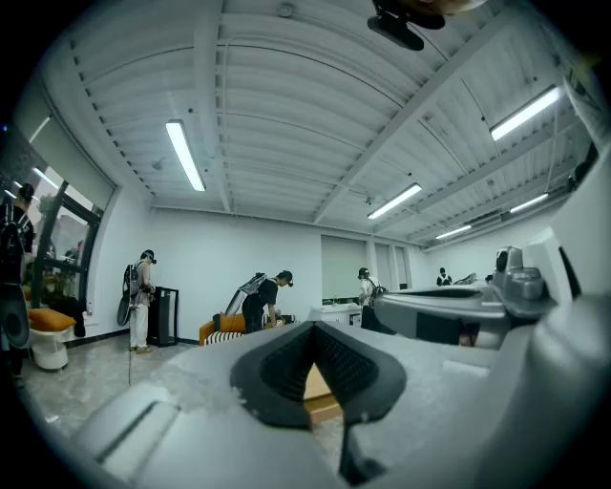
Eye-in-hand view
The distance between the lens and the spot at pixel [368, 301] is 236 cm.
Of the two, the spot at pixel [362, 133] and the spot at pixel [361, 216], the farther is the spot at pixel [361, 216].
The direct distance between the spot at pixel [424, 284] and the spot at pixel [344, 151] works out to 508 cm.
As far as I can tell, the spot at pixel [424, 284] is 420 cm from the camera.
